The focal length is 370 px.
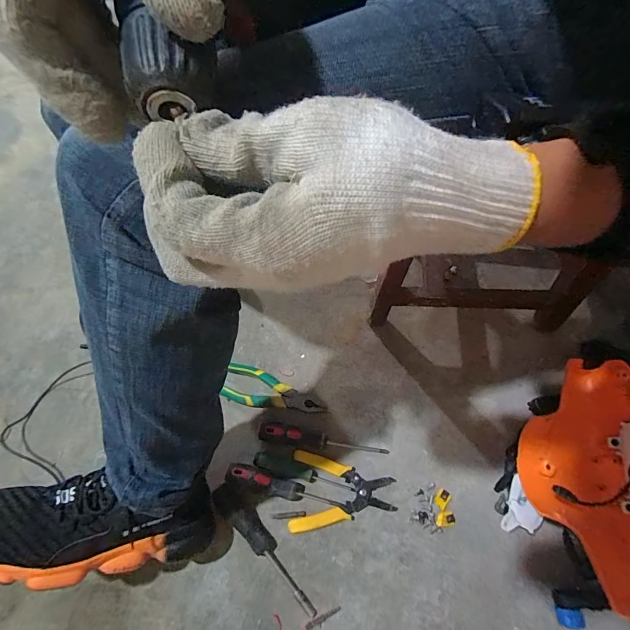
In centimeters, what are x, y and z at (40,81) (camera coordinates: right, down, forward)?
(-11.0, -9.4, 14.9)

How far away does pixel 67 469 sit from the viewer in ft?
1.853

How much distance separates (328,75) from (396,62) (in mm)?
40

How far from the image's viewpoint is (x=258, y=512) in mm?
539

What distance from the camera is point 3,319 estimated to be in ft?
2.200

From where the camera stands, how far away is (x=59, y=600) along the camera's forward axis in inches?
19.18

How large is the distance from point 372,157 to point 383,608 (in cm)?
58.9

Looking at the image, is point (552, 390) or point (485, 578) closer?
point (485, 578)

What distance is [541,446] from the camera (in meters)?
0.507

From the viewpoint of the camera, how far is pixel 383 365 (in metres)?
0.651

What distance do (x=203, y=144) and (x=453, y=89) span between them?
0.501 feet

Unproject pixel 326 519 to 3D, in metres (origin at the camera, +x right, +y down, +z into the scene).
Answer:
(0.017, 0.300, 0.542)

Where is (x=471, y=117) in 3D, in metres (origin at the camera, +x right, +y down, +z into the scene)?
(0.091, -0.115, 0.214)

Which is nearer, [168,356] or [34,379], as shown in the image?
[168,356]

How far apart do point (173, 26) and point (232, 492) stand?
54.0 cm

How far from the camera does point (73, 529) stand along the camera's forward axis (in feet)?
1.341

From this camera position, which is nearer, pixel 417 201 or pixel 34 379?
pixel 417 201

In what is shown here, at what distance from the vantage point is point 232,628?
48.4cm

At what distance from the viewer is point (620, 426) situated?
1.675 feet

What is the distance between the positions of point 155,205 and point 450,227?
11.7 cm

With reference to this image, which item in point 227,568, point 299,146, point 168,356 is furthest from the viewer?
point 227,568

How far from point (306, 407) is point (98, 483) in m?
0.300

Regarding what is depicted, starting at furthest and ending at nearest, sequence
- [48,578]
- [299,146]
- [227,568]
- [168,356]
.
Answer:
[227,568] > [48,578] > [168,356] > [299,146]
